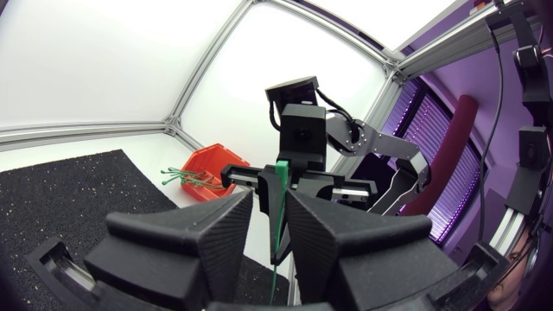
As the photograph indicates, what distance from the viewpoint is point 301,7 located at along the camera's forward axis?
2.285 feet

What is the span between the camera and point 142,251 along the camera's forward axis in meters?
0.037

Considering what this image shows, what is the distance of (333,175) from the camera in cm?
18.1

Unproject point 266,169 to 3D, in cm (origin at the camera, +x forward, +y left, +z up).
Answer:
(19.4, 0.2, -2.9)

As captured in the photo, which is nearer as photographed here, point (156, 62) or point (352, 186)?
point (352, 186)

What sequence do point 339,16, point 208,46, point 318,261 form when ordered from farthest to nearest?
point 208,46
point 339,16
point 318,261

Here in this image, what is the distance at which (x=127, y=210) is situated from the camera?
31.2 centimetres

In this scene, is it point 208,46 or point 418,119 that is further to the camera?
point 418,119

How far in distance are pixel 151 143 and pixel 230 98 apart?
36.8 cm

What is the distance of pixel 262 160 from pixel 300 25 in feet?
1.963

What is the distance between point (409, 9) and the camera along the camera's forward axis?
0.345 meters

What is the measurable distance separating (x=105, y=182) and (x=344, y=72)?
867 mm

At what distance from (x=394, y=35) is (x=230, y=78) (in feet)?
2.205

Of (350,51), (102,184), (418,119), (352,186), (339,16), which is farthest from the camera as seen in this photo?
(418,119)

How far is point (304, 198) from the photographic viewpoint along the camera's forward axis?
0.091m

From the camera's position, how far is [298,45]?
28.99 inches

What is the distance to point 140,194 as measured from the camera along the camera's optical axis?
38.0cm

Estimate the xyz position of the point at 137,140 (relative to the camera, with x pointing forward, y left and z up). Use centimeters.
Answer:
(58.8, 46.5, 0.1)

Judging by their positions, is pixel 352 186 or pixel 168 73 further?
pixel 168 73

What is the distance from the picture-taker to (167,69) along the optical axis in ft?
2.062

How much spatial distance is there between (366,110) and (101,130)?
950 mm

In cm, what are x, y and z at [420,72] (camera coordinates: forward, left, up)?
(52.0, -55.0, 24.9)

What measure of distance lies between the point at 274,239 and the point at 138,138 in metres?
0.676
